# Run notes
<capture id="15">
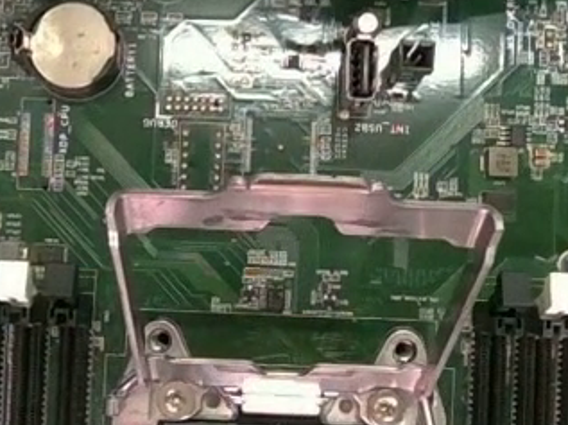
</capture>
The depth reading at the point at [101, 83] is 16.3 cm.
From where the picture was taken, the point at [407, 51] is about 16.5 cm away.
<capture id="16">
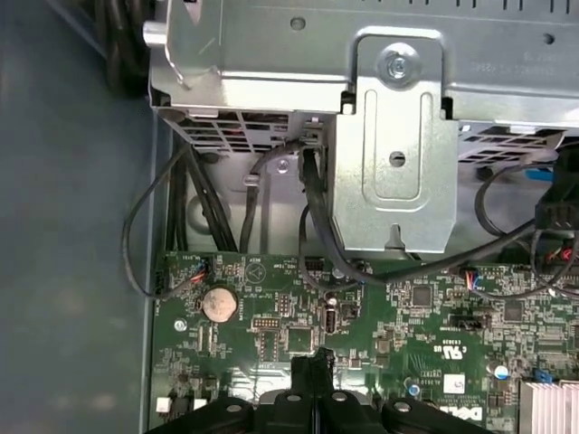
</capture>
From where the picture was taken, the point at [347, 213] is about 13.9 cm away.
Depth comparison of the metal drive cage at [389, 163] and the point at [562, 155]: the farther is the point at [562, 155].
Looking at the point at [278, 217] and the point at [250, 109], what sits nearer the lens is the point at [250, 109].
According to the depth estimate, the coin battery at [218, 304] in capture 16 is 21.2 cm from the camera.
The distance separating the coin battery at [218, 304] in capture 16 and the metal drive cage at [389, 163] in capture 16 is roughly 13.1 cm.
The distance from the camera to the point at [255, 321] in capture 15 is 16.4 cm.
